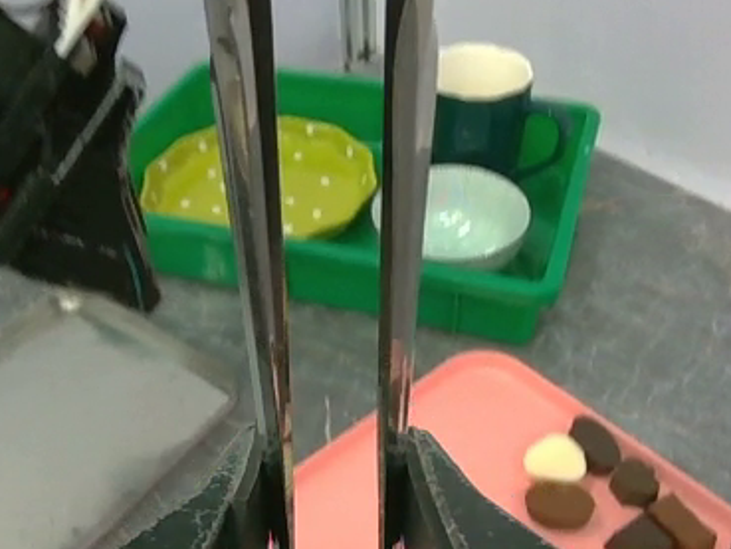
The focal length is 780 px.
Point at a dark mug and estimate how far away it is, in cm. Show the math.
Location: (486, 106)
Endpoints: (497, 172), (505, 47)
Size in the image = √((505 - 497)² + (172 - 47)²) = 125 px
Real size ≈ 9.4 cm
Distance from the camera = focal length × real size / size in the image = 780 × 9.4 / 125 = 58.7 cm
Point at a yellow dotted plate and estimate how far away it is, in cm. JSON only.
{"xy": [327, 165], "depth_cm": 67.8}
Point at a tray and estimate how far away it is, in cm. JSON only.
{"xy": [24, 448], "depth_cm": 48.2}
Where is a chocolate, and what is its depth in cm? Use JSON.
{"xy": [694, 536], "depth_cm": 40.1}
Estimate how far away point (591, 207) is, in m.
0.64
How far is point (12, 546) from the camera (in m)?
0.43
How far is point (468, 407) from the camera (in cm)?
48.6
